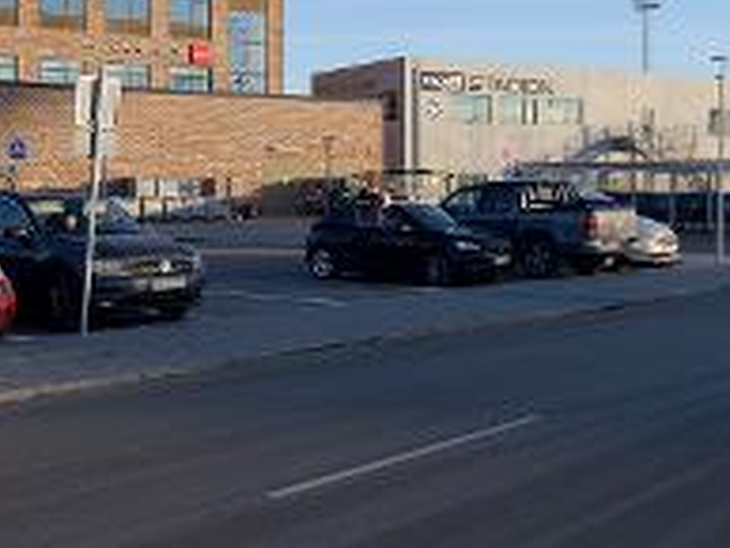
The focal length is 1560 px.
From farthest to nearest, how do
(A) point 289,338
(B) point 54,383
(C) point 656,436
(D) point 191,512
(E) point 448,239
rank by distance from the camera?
(E) point 448,239 > (A) point 289,338 > (B) point 54,383 > (C) point 656,436 > (D) point 191,512

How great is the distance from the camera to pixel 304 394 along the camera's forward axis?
14.0 meters

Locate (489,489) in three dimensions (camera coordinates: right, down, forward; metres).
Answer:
(0.75, 1.27, 9.35)

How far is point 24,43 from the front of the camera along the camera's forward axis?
216 ft

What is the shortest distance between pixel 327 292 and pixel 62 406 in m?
12.3

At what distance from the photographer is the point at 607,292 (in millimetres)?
25143

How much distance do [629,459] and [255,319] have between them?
11.3 m

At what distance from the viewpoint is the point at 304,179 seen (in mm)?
65634

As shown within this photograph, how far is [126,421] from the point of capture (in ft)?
41.8

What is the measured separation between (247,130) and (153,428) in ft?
171

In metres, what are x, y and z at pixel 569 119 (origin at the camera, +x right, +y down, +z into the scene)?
(10.32, -7.81, 78.02)

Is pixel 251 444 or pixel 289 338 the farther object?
pixel 289 338

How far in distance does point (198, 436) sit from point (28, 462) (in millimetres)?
1366

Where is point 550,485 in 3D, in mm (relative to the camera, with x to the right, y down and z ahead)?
(1120, 1268, 9429)

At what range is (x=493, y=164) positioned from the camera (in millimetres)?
74733

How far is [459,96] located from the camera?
240ft

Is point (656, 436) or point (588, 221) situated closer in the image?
point (656, 436)

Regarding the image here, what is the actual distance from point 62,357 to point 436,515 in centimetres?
869

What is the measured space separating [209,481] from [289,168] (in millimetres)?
55729

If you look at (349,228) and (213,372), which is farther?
(349,228)

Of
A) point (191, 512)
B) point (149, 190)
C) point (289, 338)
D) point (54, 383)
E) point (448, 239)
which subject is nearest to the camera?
point (191, 512)

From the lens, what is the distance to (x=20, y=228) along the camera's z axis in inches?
821

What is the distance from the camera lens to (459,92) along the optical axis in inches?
2878
